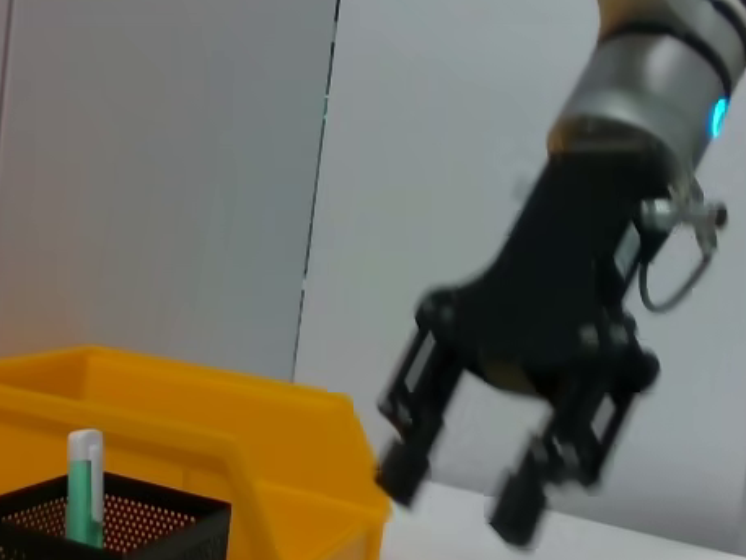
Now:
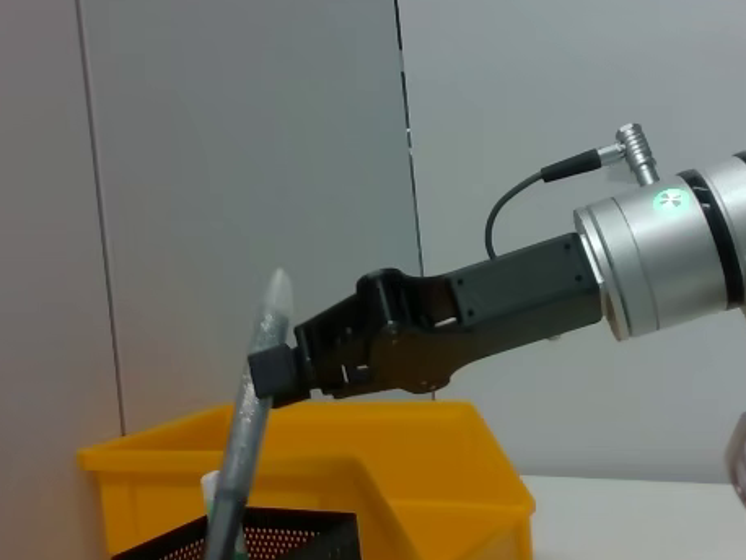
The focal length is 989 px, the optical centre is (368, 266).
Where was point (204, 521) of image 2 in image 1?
[64, 482]
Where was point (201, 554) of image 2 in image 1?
[57, 518]
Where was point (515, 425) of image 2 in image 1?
[369, 417]
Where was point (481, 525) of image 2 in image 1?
[334, 521]
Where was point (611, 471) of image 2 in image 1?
[452, 479]
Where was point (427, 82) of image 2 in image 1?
[356, 57]
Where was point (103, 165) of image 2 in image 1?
[13, 68]
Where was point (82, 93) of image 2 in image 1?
out of view
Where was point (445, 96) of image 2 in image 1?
[371, 76]
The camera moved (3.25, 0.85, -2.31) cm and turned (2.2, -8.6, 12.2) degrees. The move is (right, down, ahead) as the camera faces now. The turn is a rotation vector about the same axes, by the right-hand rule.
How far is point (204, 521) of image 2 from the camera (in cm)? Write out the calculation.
Same point in image 1: (64, 482)
Lens distortion: small
With the camera's turn undone = (64, 482) rotated by (-2.2, 8.6, -12.2) degrees = (272, 558)
Parallax in x = 272 - 204 = 68 px
Pixels from centre = 272 - 368 = -96 px
Depth = (focal length × move right - pixels from centre × move ahead) / parallax = (989 × 3.25 - (-96) × (-2.31)) / 68 = (3214.25 - 221.76) / 68 = 2992.49 / 68 = 44.0 cm
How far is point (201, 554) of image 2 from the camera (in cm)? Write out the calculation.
Same point in image 1: (57, 518)
Lens distortion: small
With the camera's turn undone = (57, 518) rotated by (-2.2, 8.6, -12.2) degrees = (272, 594)
Parallax in x = 272 - 201 = 71 px
Pixels from centre = 272 - 368 = -96 px
Depth = (focal length × move right - pixels from centre × move ahead) / parallax = (989 × 3.25 - (-96) × (-2.31)) / 71 = (3214.25 - 221.76) / 71 = 2992.49 / 71 = 42.1 cm
